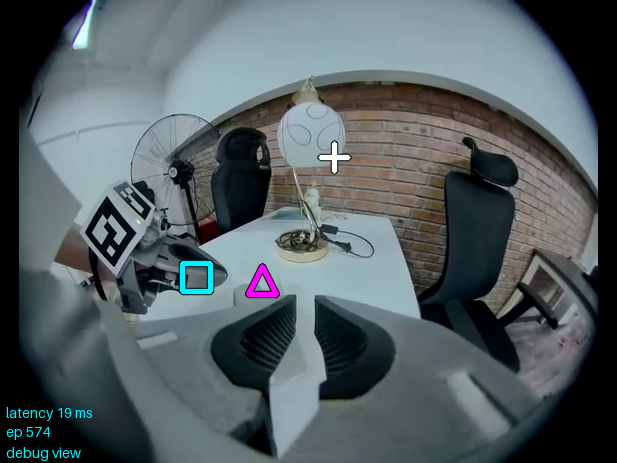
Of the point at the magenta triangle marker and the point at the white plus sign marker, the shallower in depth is the point at the white plus sign marker.
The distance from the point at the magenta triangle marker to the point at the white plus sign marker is 0.281 m.
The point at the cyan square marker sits 0.143 m from the camera.
